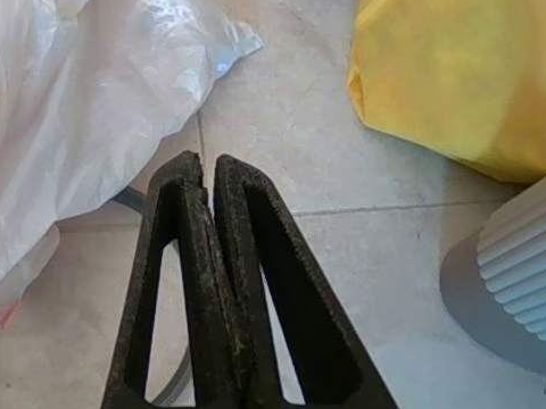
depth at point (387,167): 75 cm.
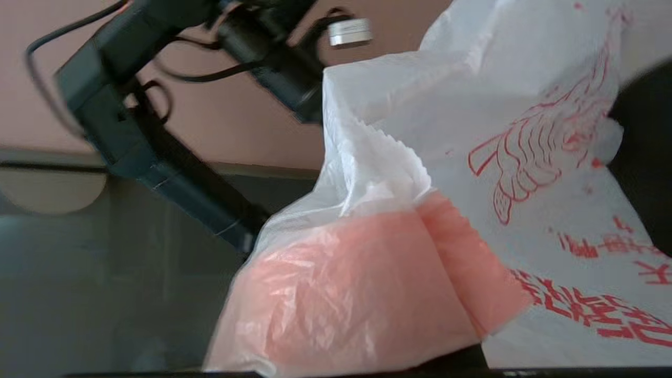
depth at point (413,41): 71 cm.
